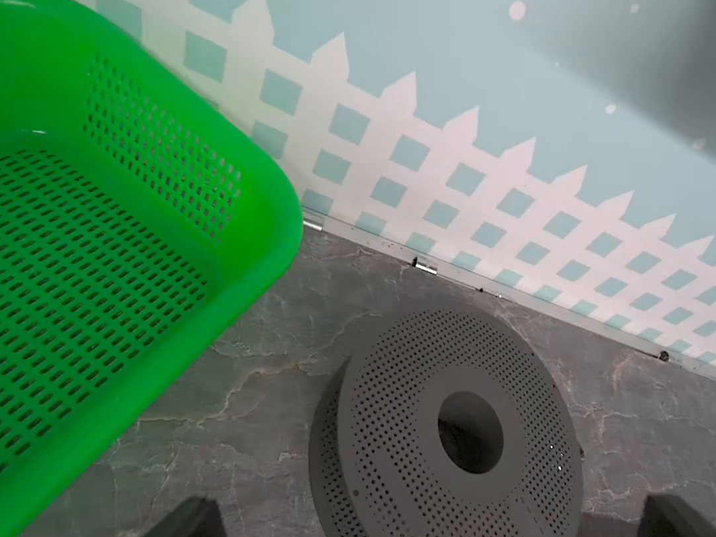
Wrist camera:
How far is the point at (x=701, y=24) from where the picture was taken?
a. 15.8 centimeters
b. 29.1 centimeters
c. 53.5 centimeters
=> b
Quick one: depth of the point at (x=146, y=172)?
a. 11.9 centimeters
b. 37.4 centimeters
c. 21.1 centimeters
=> b
Taking the point at (x=70, y=392) as the reference, how far behind it is the point at (x=675, y=154) in depth?
a. 3.3 centimeters
b. 5.7 centimeters
=> b
Distance of the point at (x=129, y=43) relative to the point at (x=636, y=20)?
a. 24.9 centimeters
b. 74.3 centimeters
c. 35.8 centimeters
d. 51.6 centimeters
=> c
Seen from the camera, which is farther off, the point at (x=129, y=43) or the point at (x=569, y=213)?
a. the point at (x=569, y=213)
b. the point at (x=129, y=43)
=> a
